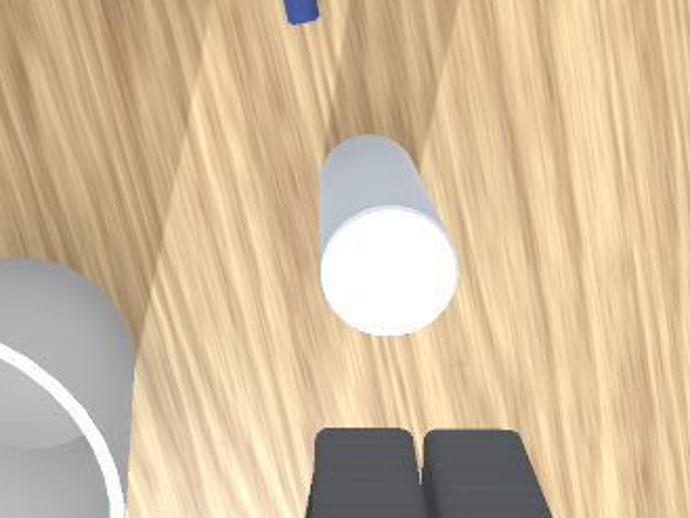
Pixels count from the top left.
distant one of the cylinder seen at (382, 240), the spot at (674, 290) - the spot at (674, 290)
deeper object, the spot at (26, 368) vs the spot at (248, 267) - the spot at (248, 267)
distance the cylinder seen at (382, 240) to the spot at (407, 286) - 1 centimetre
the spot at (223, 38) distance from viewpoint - 24 centimetres
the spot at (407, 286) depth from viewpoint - 18 centimetres
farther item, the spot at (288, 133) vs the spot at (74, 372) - the spot at (288, 133)
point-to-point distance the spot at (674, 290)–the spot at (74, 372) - 17 centimetres
